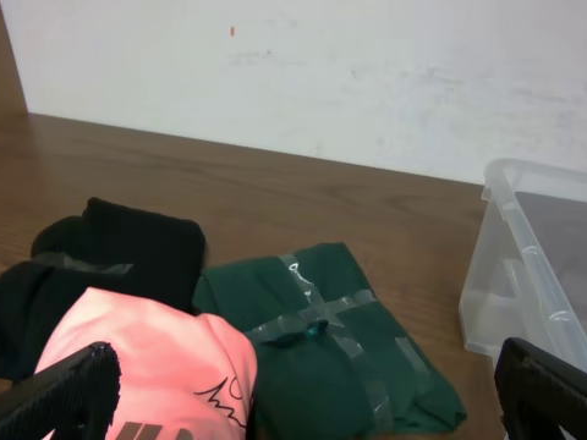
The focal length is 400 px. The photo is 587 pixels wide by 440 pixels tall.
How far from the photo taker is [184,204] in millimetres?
473

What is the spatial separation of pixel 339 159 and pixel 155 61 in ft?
1.023

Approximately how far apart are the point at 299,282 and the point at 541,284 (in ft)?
0.553

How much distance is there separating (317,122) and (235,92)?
130mm

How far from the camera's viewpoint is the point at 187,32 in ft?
1.847

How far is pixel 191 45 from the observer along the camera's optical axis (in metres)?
0.571

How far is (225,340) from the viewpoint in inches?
9.38

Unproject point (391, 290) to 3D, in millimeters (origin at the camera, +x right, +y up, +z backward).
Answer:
(94, -67, -378)

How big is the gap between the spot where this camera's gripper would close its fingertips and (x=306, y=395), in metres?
0.147

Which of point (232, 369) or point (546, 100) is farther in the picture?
point (546, 100)

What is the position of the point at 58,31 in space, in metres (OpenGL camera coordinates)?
(-0.354, 0.284, -0.597)

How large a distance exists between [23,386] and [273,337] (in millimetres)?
195

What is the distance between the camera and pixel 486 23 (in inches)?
19.13

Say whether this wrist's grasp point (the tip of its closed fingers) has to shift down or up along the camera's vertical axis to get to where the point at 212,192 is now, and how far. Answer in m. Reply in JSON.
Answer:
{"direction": "up", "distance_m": 0.069}

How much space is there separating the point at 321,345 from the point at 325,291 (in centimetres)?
5.7

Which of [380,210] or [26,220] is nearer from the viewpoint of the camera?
[26,220]

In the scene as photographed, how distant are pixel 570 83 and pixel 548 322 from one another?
469mm

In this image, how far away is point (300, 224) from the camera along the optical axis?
18.16 inches

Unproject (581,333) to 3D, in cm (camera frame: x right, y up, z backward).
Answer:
(11.7, -4.6, -15.7)

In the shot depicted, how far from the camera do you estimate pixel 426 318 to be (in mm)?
350

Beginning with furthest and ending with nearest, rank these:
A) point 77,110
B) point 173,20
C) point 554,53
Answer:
point 77,110 > point 173,20 > point 554,53

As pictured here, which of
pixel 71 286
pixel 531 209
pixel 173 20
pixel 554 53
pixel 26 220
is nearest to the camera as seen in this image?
pixel 71 286

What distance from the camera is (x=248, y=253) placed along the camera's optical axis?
404 millimetres

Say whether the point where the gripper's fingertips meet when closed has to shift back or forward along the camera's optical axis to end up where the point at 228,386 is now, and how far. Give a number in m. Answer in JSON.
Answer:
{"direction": "forward", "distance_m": 0.118}

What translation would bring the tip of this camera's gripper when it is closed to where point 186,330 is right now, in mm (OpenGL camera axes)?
(-63, -31, -137)

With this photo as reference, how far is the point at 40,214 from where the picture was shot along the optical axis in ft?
1.400
